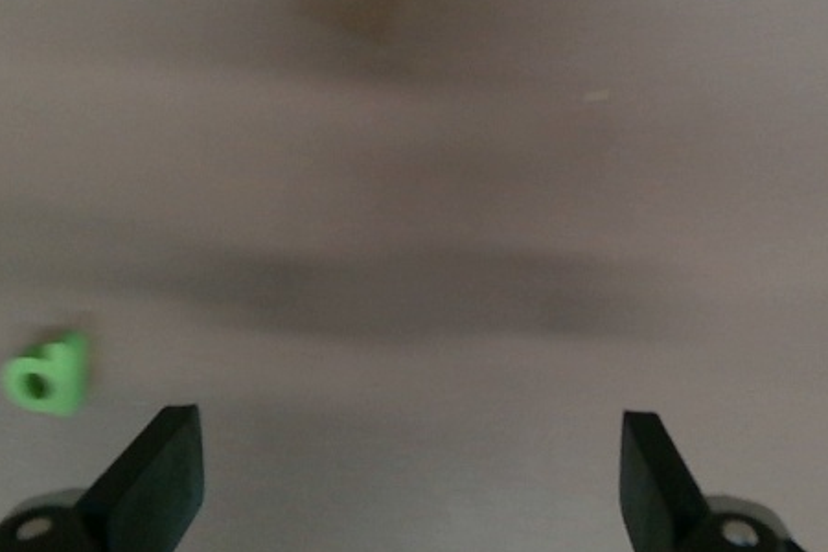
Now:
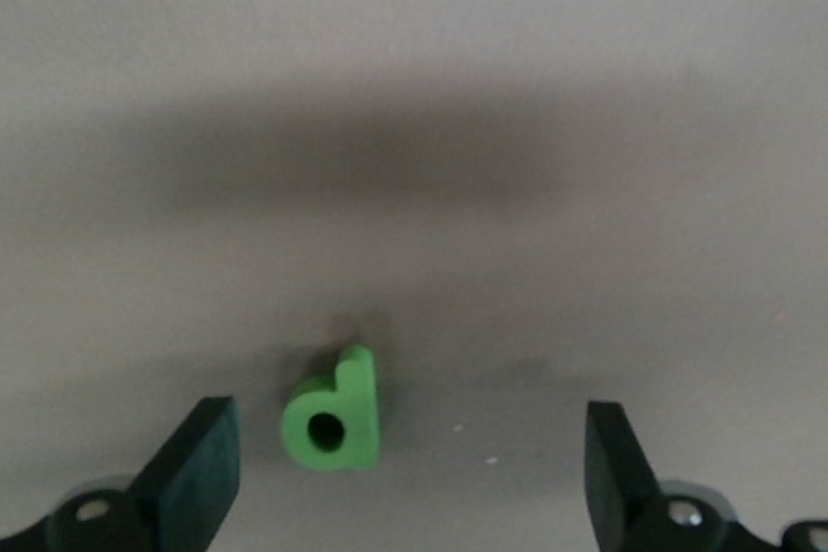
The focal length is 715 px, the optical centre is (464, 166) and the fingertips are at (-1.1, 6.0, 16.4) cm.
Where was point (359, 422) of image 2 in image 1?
[67, 383]
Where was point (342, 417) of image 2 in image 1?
[51, 378]
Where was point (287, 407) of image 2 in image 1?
[10, 364]
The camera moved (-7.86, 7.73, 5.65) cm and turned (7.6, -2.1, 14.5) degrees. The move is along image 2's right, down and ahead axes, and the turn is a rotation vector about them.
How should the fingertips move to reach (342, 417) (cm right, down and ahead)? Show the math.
In image 1: (51, 378)
Lens distortion: small
Corrected for the turn = (51, 378) rotated by (-7.6, 2.1, -14.5) degrees = (142, 580)
Parallax in x = 142 - 342 = -200 px
Pixels from centre = 142 - 464 = -322 px
Depth = (focal length × move right - pixels from centre × move ahead) / parallax = (715 × (-7.86) - (-322) × 5.65) / (-200) = (-5619.9 - (-1819.3)) / (-200) = -3800.6 / (-200) = 19.0 cm
Right of the camera = (x - centre x) × depth / focal length = (342 - 464) × 19.0 / 715 = -3.2 cm
Down from the camera = (y - centre y) × depth / focal length = (417 - 166) × 19.0 / 715 = 6.7 cm
From the fingertips = (right, down, depth) - fingertips = (-3.2, 6.7, 19.0) - (-1.1, 6.0, 16.4) = (-2.1, 0.7, 2.6) cm
Between the fingers? no
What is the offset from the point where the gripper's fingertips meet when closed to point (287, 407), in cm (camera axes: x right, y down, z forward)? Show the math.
In image 1: (10, 364)
Lens distortion: small
Corrected for the turn = (10, 364) rotated by (-7.6, 2.1, -14.5) degrees = (99, 575)
Parallax in x = 99 - 287 = -188 px
Pixels from centre = 99 - 464 = -365 px
Depth = (focal length × move right - pixels from centre × move ahead) / parallax = (715 × (-7.86) - (-365) × 5.65) / (-188) = (-5619.9 - (-2062.25)) / (-188) = -3557.65 / (-188) = 18.9 cm
Right of the camera = (x - centre x) × depth / focal length = (287 - 464) × 18.9 / 715 = -4.7 cm
Down from the camera = (y - centre y) × depth / focal length = (407 - 166) × 18.9 / 715 = 6.4 cm
From the fingertips = (right, down, depth) - fingertips = (-4.7, 6.4, 18.9) - (-1.1, 6.0, 16.4) = (-3.6, 0.4, 2.5) cm
Between the fingers? no
